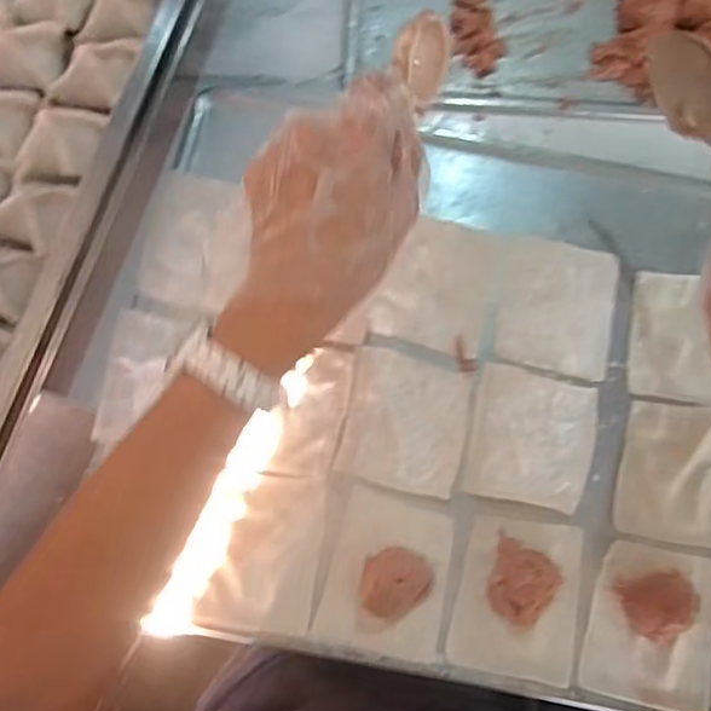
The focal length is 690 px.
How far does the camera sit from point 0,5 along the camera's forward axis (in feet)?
1.45

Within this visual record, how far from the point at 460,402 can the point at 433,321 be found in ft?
0.18

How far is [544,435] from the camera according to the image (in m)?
0.40

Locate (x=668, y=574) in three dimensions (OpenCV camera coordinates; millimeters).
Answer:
(175, 124, 368)

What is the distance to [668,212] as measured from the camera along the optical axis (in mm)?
444

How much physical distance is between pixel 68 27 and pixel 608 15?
1.173ft

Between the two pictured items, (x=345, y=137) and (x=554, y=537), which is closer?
(x=345, y=137)

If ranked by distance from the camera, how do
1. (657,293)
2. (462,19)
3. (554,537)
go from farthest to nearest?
(462,19), (657,293), (554,537)

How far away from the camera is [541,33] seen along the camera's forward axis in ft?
1.60

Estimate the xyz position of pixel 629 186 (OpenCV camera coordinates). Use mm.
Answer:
(180, -108, 453)

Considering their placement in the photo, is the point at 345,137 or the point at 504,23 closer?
the point at 345,137

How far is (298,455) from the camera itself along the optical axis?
0.40 metres

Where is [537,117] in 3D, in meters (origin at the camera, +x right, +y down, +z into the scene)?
(0.123, -0.156, 0.470)

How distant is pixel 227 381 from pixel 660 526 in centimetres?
26.5

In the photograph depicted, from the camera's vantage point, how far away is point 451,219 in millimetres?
452

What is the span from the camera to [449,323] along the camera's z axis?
426 mm

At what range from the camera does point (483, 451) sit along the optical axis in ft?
1.32

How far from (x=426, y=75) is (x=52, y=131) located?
209 millimetres

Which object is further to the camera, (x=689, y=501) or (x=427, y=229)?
(x=427, y=229)

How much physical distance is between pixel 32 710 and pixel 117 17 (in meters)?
0.39

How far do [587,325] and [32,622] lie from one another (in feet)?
1.11

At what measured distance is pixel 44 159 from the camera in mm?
400

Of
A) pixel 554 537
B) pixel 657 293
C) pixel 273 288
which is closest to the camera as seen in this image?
pixel 273 288
